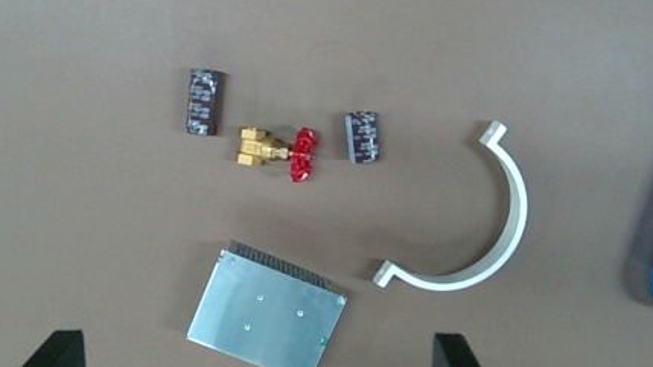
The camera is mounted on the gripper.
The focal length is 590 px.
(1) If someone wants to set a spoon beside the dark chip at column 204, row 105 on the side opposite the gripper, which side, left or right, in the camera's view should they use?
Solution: left
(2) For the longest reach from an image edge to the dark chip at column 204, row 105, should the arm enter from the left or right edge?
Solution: right
